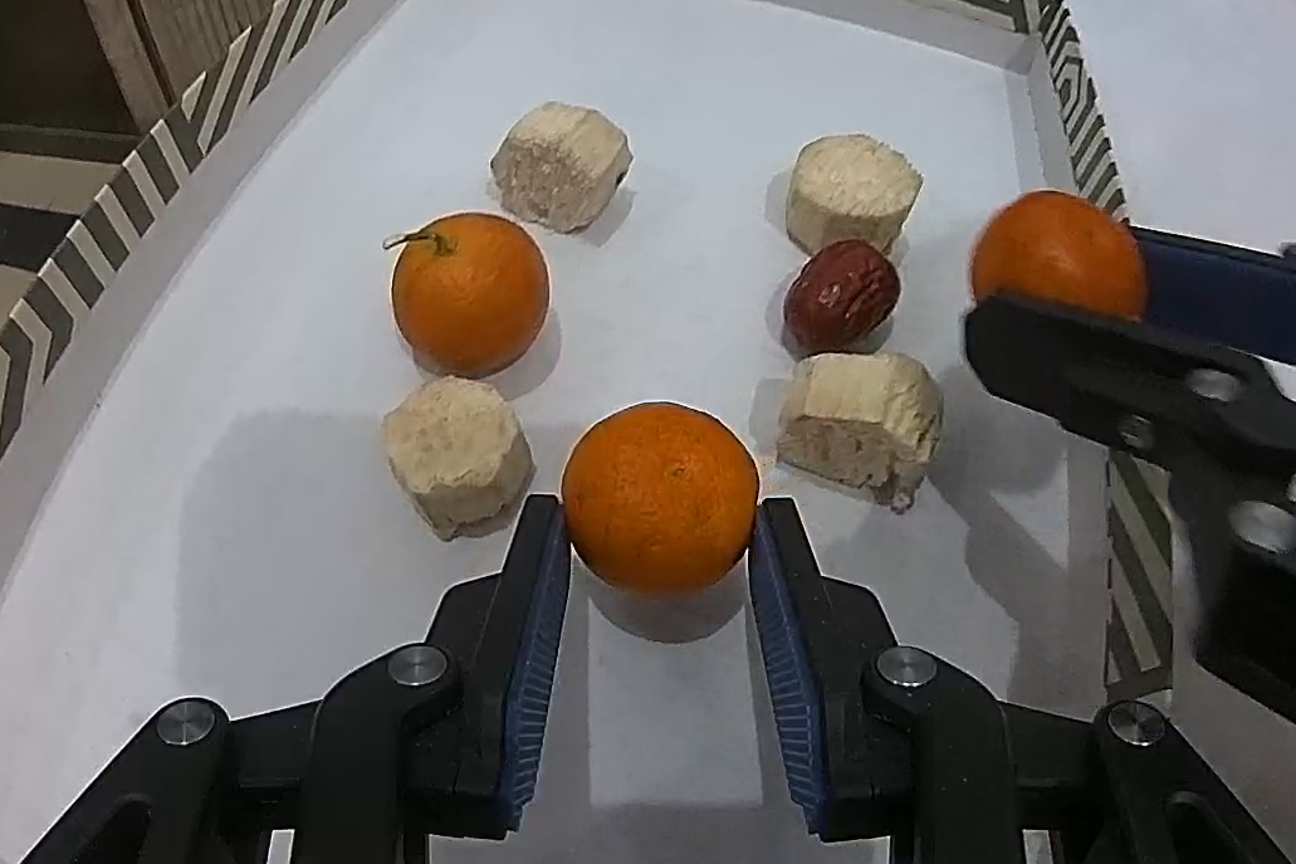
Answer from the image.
If you reflected this image in a mirror held along its side edge, would the reflection show the orange @ x=661, y=486 to the right or left of the pale chunk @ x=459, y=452?
1) left
2) right
Answer: 1
A tray lid slides in from the camera's right side. Which is hidden first: the pale chunk or the orange @ x=661, y=486?
1) the pale chunk
2) the orange
Answer: 2
